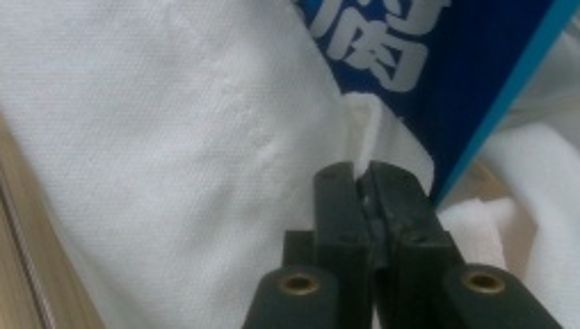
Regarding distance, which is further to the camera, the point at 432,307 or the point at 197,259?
the point at 197,259

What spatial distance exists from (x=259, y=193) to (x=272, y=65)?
30 mm

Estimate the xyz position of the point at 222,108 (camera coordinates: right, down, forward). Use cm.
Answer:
(-1.5, -1.2, 11.2)

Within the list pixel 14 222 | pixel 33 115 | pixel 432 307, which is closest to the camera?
pixel 432 307

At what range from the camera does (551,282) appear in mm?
198

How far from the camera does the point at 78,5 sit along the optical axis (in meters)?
0.109

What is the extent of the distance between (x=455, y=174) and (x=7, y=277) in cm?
20.5

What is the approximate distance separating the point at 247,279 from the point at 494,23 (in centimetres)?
7.6

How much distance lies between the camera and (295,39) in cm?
11.9

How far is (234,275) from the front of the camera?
4.27 inches

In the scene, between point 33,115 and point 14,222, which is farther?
point 14,222

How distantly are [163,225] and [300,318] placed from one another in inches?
2.06

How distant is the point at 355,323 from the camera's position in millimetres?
76

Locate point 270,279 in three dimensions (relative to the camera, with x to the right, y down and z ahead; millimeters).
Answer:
(-3, 16, 70)

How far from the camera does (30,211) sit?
0.250m

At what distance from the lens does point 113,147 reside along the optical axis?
0.107 metres

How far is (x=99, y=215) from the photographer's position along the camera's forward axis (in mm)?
105

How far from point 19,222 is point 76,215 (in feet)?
0.544

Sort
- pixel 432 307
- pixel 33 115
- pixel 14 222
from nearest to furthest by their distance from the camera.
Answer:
pixel 432 307 → pixel 33 115 → pixel 14 222

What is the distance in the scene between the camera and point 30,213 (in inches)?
9.80

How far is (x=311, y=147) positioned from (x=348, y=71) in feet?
0.065

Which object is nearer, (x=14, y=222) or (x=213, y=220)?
(x=213, y=220)

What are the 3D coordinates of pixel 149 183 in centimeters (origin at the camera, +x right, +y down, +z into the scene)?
(-3.0, 0.4, 10.7)
